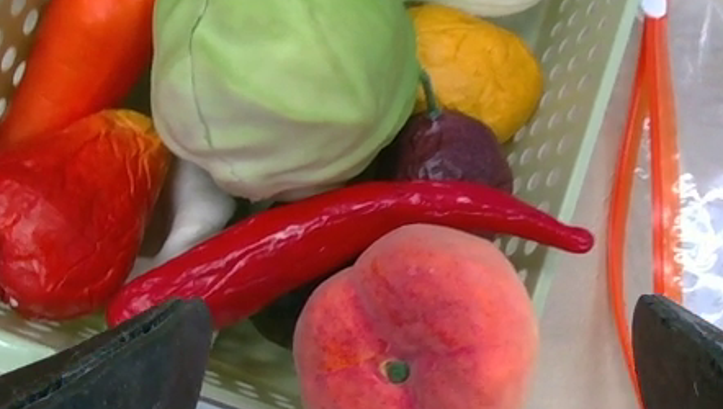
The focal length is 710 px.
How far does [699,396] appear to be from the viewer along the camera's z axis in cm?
10.5

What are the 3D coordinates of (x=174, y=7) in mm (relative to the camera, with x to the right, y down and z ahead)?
(-55, -59, 218)

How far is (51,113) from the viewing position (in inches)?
9.96

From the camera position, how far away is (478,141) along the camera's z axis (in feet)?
0.869

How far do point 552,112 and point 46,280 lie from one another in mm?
203

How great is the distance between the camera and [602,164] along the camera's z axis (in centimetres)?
36.5

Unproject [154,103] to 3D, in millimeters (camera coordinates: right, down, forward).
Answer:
(-62, -31, 226)

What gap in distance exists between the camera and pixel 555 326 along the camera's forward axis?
0.347 metres

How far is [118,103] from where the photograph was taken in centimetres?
26.3

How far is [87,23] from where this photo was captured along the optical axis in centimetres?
24.6

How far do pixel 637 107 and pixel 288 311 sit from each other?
0.220 m

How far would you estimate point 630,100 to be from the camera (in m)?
0.369

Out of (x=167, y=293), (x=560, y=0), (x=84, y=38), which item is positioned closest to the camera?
(x=167, y=293)

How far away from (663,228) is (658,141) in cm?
4.7

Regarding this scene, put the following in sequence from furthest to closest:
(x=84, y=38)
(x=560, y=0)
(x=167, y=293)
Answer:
(x=560, y=0) > (x=84, y=38) > (x=167, y=293)

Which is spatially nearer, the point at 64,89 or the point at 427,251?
the point at 427,251

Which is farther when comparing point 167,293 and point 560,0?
point 560,0

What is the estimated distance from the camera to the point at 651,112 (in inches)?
14.16

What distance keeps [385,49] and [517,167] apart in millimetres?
117

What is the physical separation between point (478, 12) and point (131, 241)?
0.176 m

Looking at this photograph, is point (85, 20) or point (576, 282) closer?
point (85, 20)

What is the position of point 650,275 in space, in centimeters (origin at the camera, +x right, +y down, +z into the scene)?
(15.6, 3.9, 36.4)

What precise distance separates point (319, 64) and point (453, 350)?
90 millimetres
